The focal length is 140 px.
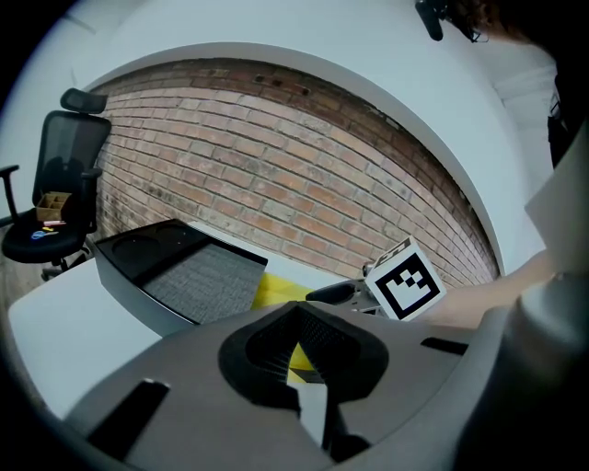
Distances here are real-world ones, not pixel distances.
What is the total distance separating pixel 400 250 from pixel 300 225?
40.1 centimetres

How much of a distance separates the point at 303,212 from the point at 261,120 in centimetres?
37.7

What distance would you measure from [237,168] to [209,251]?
34.0cm

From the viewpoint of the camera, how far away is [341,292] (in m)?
0.23

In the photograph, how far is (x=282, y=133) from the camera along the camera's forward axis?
42.9 cm

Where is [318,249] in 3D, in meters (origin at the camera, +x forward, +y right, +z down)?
(0.543, 0.092, 0.059)

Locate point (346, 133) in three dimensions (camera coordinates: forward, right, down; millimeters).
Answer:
(432, 188, -376)

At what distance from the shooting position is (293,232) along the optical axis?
1.711 ft

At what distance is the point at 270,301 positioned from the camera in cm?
28.4

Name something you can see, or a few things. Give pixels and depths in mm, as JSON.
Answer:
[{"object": "box", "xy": [183, 271], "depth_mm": 177}]

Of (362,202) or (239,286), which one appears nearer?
(239,286)

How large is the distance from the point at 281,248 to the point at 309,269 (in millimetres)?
138

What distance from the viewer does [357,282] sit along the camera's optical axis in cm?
21.2

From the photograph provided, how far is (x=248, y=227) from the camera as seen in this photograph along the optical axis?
0.51 m

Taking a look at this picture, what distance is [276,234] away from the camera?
521 mm

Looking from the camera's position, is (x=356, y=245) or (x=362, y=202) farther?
(x=356, y=245)

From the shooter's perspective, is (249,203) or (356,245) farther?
(356,245)

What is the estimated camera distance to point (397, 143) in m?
0.44
